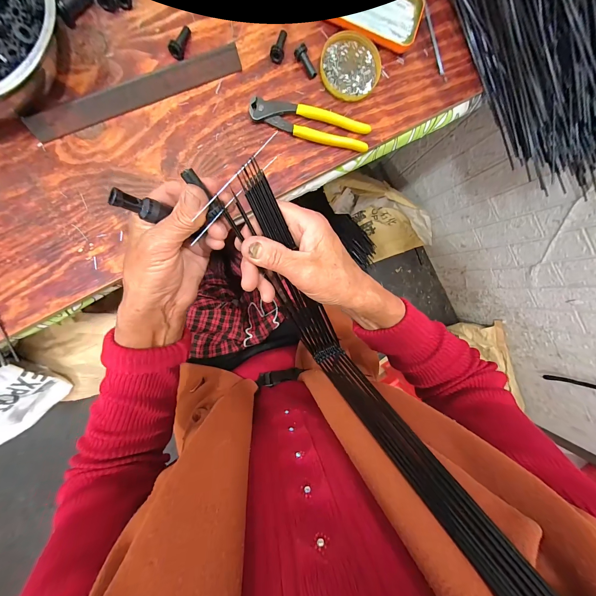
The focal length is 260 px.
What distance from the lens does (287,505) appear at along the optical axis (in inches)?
6.46

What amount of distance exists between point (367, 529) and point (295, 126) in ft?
1.37

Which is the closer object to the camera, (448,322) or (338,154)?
(338,154)

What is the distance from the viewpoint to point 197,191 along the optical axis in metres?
0.19

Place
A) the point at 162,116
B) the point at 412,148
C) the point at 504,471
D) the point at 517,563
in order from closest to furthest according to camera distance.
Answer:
the point at 517,563
the point at 504,471
the point at 162,116
the point at 412,148

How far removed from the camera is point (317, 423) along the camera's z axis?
24.1 cm

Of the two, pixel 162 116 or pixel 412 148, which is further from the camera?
pixel 412 148

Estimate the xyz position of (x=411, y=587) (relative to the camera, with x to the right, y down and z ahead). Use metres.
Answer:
(0.053, 0.134, 0.121)

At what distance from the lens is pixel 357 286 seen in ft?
0.76

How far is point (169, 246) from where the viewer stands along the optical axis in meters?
0.20

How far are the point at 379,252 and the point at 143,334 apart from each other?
107.0 cm

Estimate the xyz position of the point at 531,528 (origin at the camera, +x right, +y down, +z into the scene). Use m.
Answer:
(0.121, 0.120, 0.136)

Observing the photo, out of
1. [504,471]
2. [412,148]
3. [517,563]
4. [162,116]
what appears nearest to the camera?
[517,563]

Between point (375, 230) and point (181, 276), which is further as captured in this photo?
point (375, 230)

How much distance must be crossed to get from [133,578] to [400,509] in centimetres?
14.0

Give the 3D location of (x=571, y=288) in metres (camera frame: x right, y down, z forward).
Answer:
(0.747, -0.026, 0.713)

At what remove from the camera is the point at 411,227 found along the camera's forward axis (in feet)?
3.56

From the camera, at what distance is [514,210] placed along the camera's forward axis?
75.0 centimetres

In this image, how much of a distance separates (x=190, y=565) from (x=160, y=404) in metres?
0.18

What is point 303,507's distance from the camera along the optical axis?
0.16 m

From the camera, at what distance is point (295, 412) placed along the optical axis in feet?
0.86

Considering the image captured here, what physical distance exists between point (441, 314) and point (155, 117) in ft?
4.18

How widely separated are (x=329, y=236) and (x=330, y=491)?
0.19m
